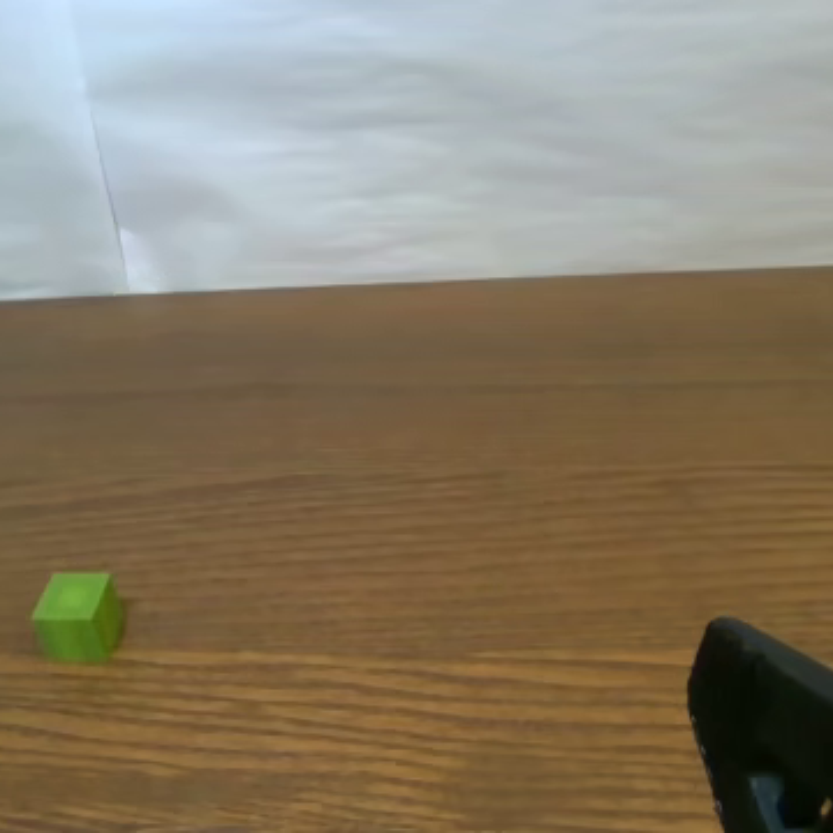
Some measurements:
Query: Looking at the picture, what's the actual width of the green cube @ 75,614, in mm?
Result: 37 mm
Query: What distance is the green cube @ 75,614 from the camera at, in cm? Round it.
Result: 31 cm
